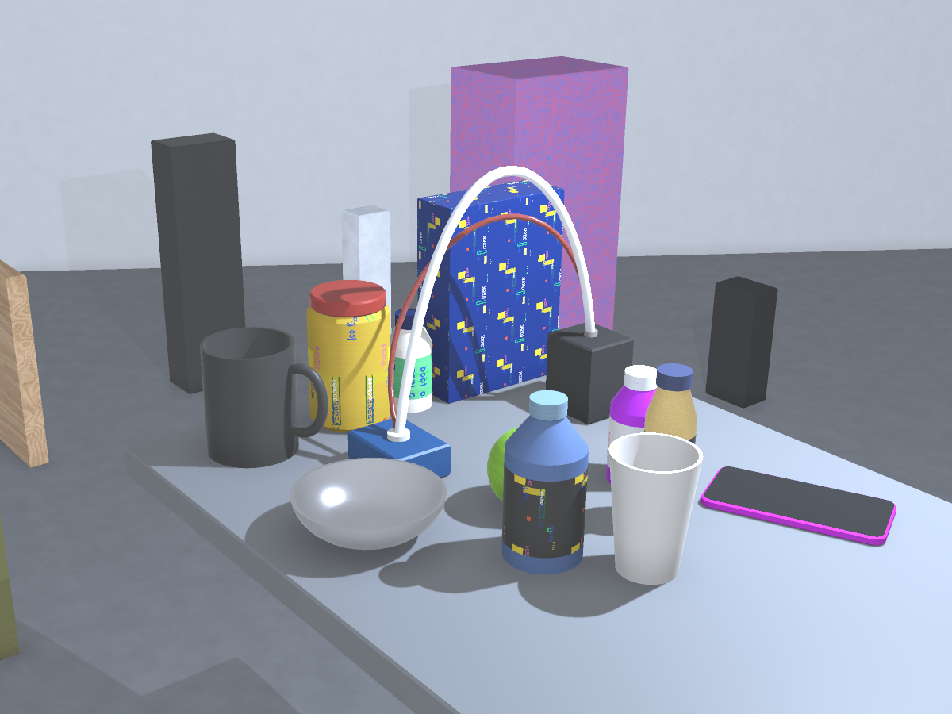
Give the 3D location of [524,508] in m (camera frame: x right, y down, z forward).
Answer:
(0.038, 0.119, 0.955)

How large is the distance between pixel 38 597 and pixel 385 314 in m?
1.61

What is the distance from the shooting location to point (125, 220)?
450.1 centimetres

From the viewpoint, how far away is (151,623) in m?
2.40

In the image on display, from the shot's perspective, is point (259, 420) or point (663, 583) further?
point (259, 420)

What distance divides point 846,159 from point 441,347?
392.1cm

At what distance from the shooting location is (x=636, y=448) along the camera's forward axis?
97.8 cm

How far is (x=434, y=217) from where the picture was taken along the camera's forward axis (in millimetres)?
1232

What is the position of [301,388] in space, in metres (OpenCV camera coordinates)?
(-0.503, 0.091, 3.525)

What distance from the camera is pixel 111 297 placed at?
425.1 centimetres

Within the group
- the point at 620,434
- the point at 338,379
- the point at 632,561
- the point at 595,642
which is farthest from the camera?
the point at 338,379

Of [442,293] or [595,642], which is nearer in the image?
[595,642]

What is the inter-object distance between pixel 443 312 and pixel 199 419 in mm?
2189

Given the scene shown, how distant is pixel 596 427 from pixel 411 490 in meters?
0.25

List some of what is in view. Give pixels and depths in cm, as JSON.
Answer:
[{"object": "bowl", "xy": [368, 501], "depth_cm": 106.5}, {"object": "cup", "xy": [651, 503], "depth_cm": 92.5}]

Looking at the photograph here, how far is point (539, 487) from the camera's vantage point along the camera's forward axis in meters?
0.94

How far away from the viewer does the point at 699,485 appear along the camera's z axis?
111.9 cm

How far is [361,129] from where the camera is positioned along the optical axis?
177.24 inches
